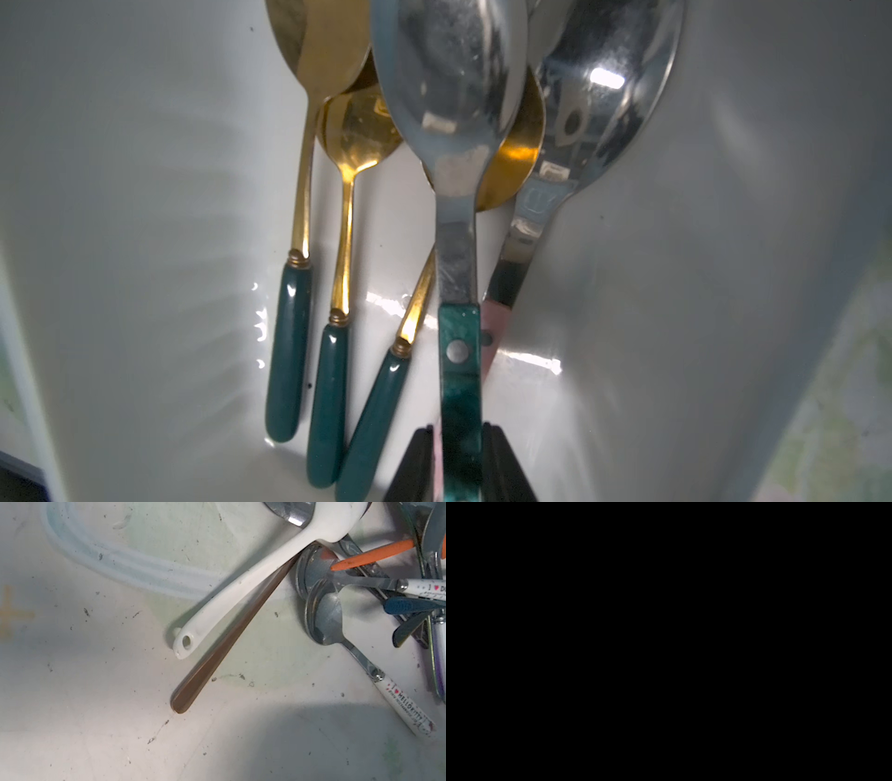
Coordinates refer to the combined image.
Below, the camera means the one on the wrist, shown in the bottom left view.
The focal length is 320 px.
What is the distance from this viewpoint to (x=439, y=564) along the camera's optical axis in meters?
0.298

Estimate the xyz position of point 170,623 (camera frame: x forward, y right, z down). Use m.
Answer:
(0.180, -0.031, -0.009)

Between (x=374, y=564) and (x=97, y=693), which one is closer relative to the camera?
(x=97, y=693)

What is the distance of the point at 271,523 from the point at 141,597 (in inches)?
4.22

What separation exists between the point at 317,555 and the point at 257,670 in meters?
0.084

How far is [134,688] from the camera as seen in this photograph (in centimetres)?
16.6

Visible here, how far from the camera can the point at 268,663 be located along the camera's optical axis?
0.729 feet

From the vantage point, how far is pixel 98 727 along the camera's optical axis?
15.3cm

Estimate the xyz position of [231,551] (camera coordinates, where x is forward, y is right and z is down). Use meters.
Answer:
(0.208, 0.003, -0.052)

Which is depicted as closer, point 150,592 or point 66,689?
point 66,689

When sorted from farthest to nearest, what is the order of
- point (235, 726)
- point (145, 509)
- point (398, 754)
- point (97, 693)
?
point (398, 754) → point (235, 726) → point (145, 509) → point (97, 693)

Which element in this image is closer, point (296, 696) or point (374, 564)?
point (296, 696)

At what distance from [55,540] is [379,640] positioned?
0.252 m

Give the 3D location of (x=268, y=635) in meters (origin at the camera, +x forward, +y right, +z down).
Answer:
(0.223, 0.027, -0.003)

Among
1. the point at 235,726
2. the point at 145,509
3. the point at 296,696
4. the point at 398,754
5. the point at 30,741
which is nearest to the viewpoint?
the point at 30,741

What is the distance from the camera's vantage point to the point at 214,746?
195mm

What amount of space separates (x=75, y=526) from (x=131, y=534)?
3.0cm

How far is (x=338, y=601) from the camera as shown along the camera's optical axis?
257 millimetres

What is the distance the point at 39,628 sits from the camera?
0.137 m

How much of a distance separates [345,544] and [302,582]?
52mm

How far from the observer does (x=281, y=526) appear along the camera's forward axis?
23.4 centimetres

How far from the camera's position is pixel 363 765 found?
27.4 centimetres

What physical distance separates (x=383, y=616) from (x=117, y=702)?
0.741 feet
